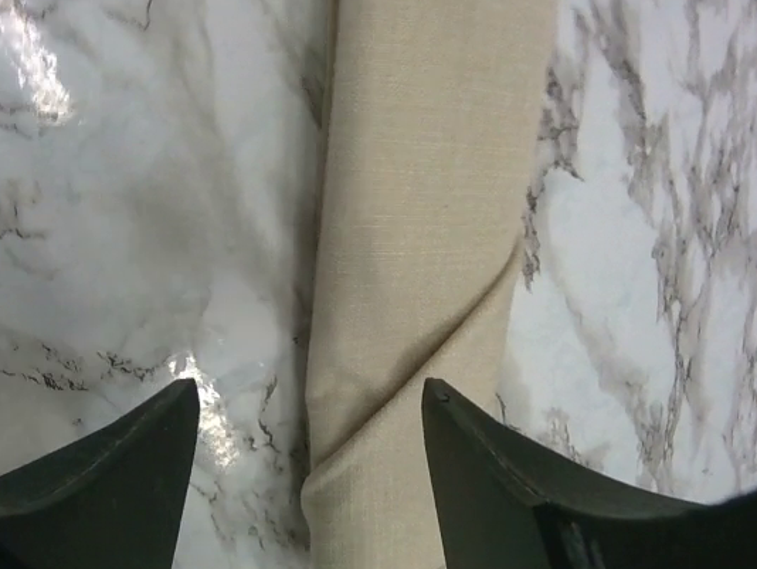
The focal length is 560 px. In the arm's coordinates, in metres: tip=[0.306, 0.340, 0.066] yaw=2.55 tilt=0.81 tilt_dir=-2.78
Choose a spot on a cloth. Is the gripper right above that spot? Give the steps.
Cloth: at (438, 57)
Going straight down, the gripper lands at: (235, 347)
Gap right in the image ≈ 0.052 m
Gap up in the image ≈ 0.091 m
Image right, in the arm's axes = (cos(yaw), sin(yaw)) = (cos(2.55), sin(2.55)) = (-0.830, 0.558)
Image up, in the arm's axes = (-sin(yaw), cos(yaw)) = (-0.558, -0.830)
Move = gap right * image right + gap up * image up = 0.052 * (-0.830, 0.558) + 0.091 * (-0.558, -0.830) = (-0.094, -0.047) m
Goal = tip + move = (0.306, 0.340) + (-0.094, -0.047) = (0.212, 0.293) m
Distance to move = sqrt((-0.094)^2 + (-0.047)^2) = 0.105 m
Lined up (within 0.02 m)? 0.105 >= 0.02, so no
